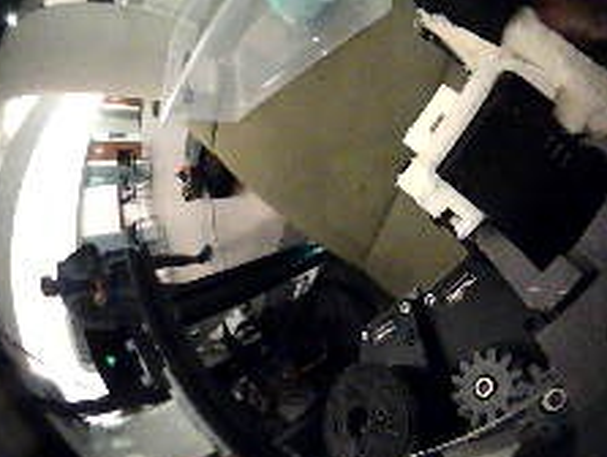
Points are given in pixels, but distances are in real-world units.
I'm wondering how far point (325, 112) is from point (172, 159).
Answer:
3431 mm
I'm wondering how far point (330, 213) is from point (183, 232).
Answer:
2946 mm
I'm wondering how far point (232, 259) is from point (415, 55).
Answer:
1761 mm
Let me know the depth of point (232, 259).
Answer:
1706 mm
